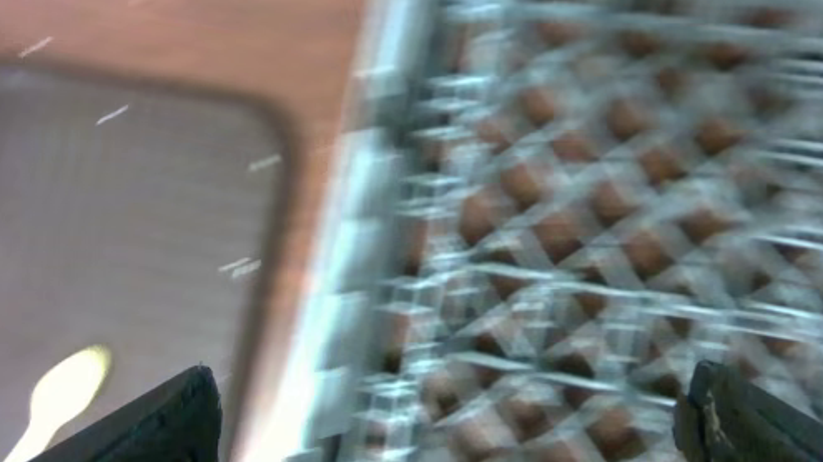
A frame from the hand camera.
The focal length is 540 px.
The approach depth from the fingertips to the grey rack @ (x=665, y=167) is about 24.1 centimeters.
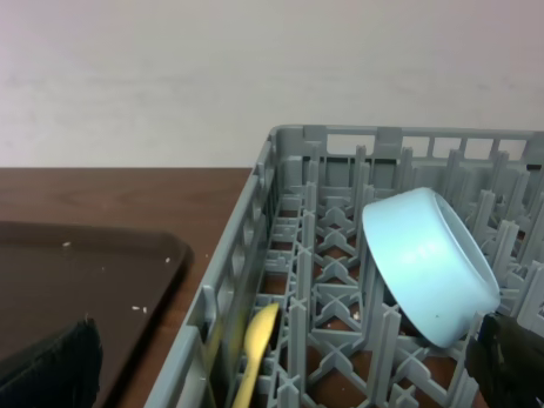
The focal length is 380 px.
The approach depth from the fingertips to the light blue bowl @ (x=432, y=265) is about 13.1 centimeters.
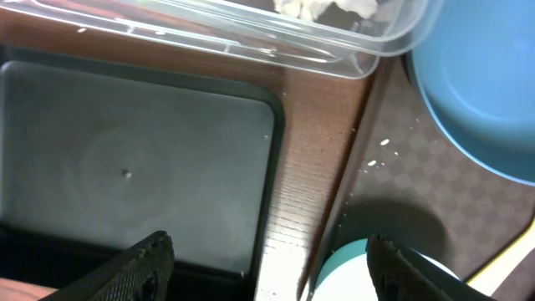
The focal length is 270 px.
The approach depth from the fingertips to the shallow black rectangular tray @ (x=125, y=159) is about 14.5 centimeters.
